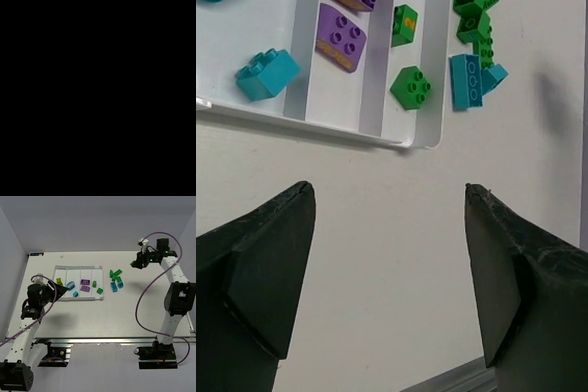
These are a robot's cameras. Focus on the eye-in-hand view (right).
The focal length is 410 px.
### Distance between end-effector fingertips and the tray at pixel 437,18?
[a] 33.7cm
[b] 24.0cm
[a] 33.7cm

